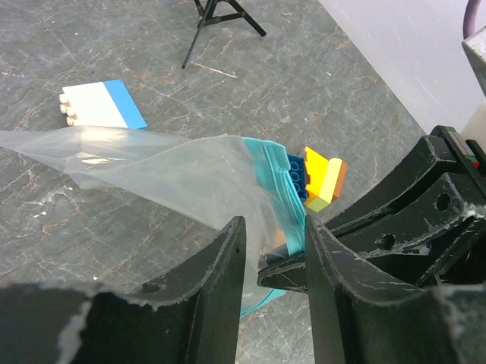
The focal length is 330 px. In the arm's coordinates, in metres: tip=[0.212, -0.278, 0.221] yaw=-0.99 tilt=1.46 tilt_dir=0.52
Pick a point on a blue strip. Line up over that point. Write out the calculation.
Blue strip: pixel (118, 91)
Where the gripper would land: (173, 308)
Offset right in the picture ≈ -0.101 m
Offset up in the picture ≈ 0.204 m
Picture right, in the arm's axes = (cos(yaw), sin(yaw)) = (cos(-0.99), sin(-0.99)) = (0.549, -0.836)
Picture up, in the arm's axes = (-sin(yaw), cos(yaw)) = (0.836, 0.549)
Move = offset right × picture right + offset up × picture up = -0.101 × (0.549, -0.836) + 0.204 × (0.836, 0.549) = (0.115, 0.196) m
Goal = tip + move = (0.212, -0.278) + (0.115, 0.196) = (0.327, -0.082) m
Length of the move = √(0.115² + 0.196²) = 0.227 m
Lined up already (within 0.02 m)? 0.227 ≥ 0.02, so no
